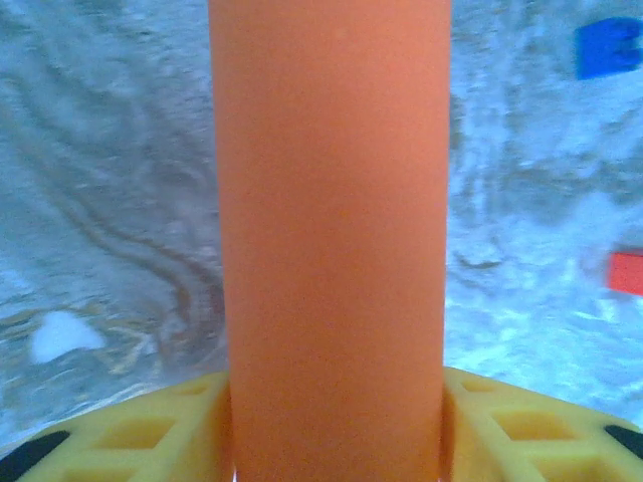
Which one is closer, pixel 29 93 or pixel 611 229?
pixel 29 93

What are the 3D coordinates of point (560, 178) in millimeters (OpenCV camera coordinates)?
(156, -42, 262)

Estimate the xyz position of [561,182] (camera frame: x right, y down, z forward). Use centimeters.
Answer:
(15.8, -4.0, 26.2)

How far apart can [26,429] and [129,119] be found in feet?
0.37

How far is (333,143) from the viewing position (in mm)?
58

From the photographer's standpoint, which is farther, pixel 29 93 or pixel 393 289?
pixel 29 93

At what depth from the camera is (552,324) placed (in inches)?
10.97

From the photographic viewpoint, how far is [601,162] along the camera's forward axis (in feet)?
0.93

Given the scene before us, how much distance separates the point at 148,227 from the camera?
0.15m

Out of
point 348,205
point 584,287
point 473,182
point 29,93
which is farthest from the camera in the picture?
point 584,287

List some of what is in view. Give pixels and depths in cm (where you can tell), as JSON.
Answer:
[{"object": "tiny red cube", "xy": [628, 271]}, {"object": "paper", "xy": [332, 231], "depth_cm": 6.0}]

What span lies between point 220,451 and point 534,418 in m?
0.06

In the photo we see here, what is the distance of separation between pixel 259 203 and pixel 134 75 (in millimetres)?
110

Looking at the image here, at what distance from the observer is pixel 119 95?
13.7cm

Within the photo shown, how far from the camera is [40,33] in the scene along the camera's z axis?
12.5 cm

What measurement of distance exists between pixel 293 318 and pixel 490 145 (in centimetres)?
20.4

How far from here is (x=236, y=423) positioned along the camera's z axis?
7.4 cm

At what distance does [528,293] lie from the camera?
0.856ft
